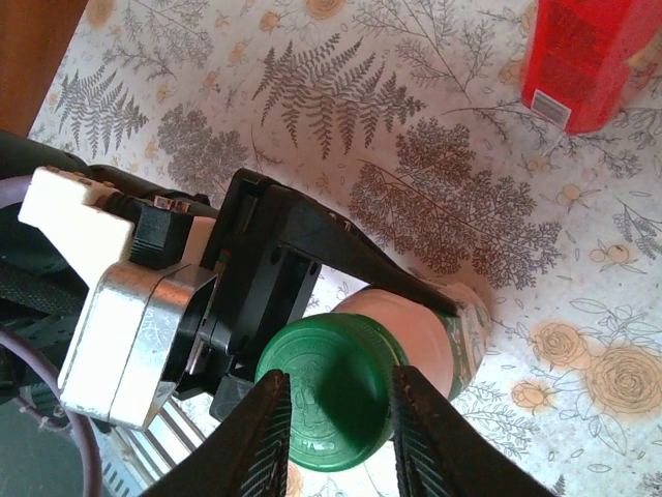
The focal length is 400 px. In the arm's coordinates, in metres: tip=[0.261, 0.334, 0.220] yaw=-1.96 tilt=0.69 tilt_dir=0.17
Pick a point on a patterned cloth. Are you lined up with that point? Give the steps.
Patterned cloth: at (414, 135)
Spot straight below the gripper: (348, 382)
Gap right in the image ~ -0.023 m (as if seen from straight overhead; perspective puts the point's pixel right of the landing spot)
Gap up in the image ~ 0.141 m
Image right, in the arm's axes = (cos(yaw), sin(yaw)) = (cos(-1.96), sin(-1.96)) = (-0.379, -0.925)
Image up, in the arm's axes = (-sin(yaw), cos(yaw)) = (0.925, -0.379)
Move = gap right * image right + gap up * image up = -0.023 * (-0.379, -0.925) + 0.141 * (0.925, -0.379) = (0.139, -0.032) m
Goal = tip + move = (0.261, 0.334) + (0.139, -0.032) = (0.400, 0.302) m
Length of the move = sqrt(0.139**2 + (-0.032)**2) = 0.143 m
Lined up (within 0.02 m)? 0.143 >= 0.02, so no
